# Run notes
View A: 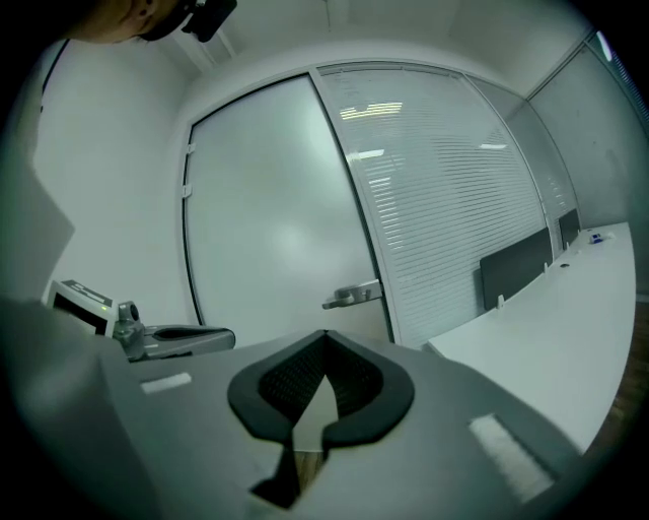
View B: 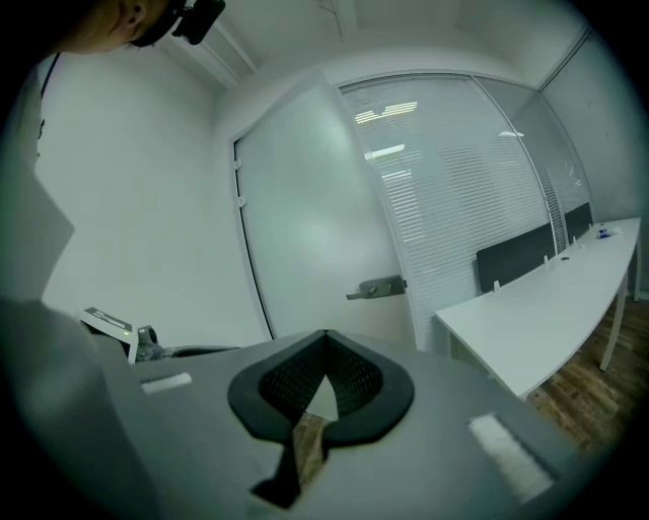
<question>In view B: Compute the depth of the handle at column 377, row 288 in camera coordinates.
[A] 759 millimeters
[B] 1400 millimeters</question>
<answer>A</answer>
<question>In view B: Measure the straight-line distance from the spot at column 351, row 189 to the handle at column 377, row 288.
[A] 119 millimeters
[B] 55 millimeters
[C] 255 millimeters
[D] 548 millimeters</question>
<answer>D</answer>
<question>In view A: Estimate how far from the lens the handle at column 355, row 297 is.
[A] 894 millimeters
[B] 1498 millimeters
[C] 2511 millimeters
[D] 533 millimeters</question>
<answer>D</answer>
